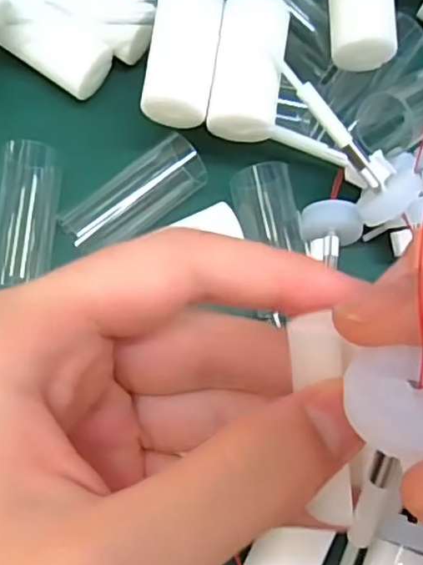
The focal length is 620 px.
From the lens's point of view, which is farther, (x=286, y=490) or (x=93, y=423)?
(x=93, y=423)

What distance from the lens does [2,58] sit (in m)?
0.218

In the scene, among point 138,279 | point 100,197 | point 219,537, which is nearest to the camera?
point 219,537

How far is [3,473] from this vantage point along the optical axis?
100 millimetres

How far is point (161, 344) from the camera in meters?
0.130

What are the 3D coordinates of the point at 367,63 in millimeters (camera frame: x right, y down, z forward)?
(50, -71, 210)

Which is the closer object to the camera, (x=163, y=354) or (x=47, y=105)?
(x=163, y=354)

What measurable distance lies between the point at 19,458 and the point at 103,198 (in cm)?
11.9

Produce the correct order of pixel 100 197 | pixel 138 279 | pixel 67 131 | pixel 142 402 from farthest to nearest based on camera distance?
pixel 67 131 → pixel 100 197 → pixel 142 402 → pixel 138 279

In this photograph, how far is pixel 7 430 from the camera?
4.01 inches

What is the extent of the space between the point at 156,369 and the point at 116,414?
0.044 feet

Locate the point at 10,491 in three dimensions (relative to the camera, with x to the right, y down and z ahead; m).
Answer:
(-0.033, 0.035, 0.099)

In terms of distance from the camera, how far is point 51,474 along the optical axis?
0.340ft

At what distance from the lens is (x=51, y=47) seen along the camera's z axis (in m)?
0.215

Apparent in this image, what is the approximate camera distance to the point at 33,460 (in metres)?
0.103

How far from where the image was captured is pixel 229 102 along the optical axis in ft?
0.641

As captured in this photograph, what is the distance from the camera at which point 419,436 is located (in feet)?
0.295

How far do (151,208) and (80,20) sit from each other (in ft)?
0.225

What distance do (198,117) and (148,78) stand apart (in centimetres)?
1.9

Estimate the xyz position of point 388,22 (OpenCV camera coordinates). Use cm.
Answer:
(5.6, -8.2, 20.7)

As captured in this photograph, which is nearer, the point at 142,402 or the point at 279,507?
the point at 279,507

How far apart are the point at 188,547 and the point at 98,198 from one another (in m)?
0.138
